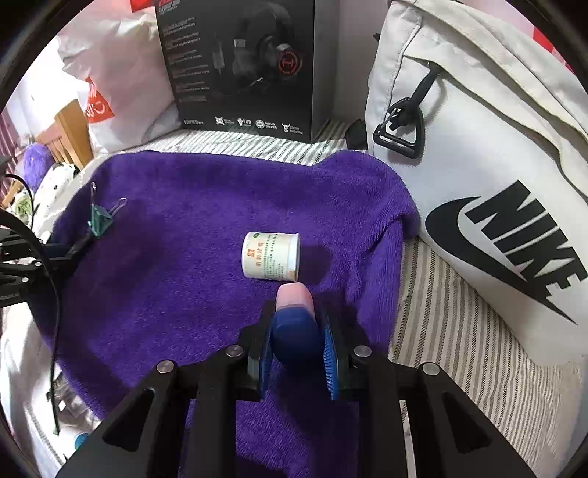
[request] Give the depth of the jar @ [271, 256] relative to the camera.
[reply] 126 millimeters.
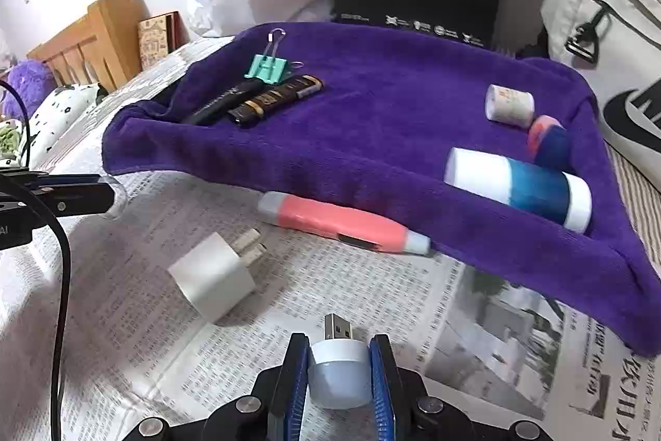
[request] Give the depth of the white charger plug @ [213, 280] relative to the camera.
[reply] 127 millimeters.
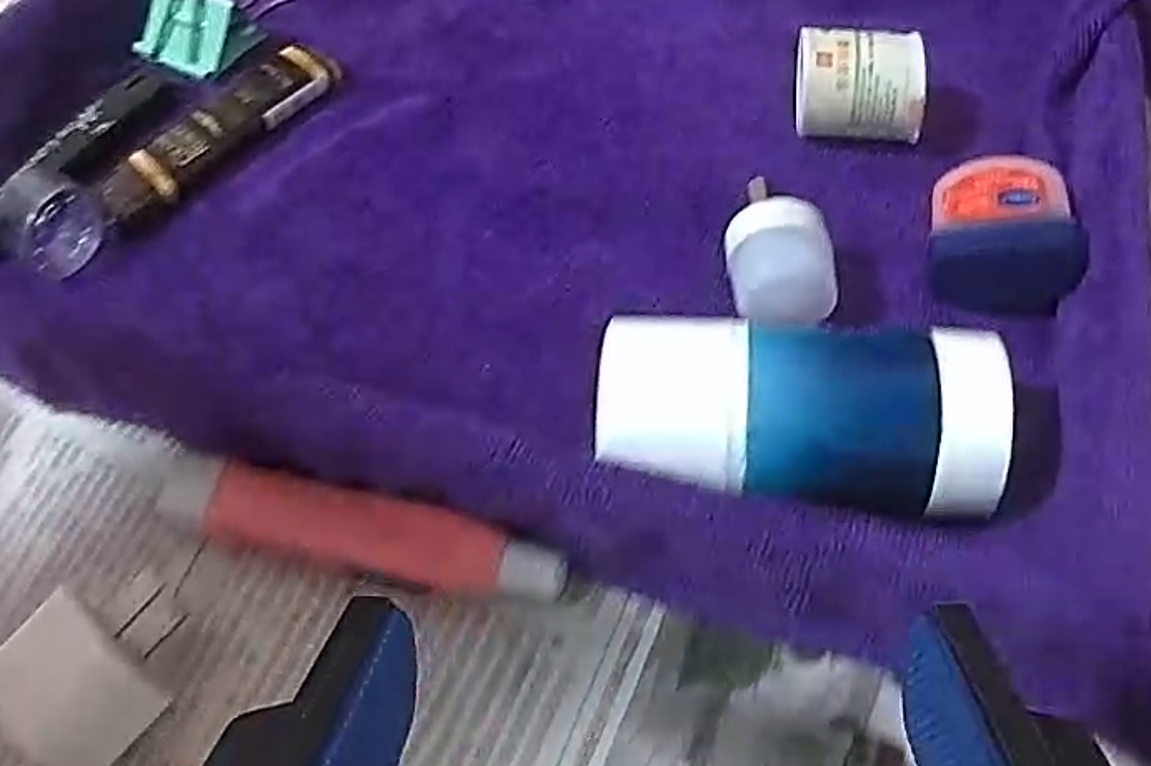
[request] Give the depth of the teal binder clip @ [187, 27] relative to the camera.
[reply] 291 millimeters.
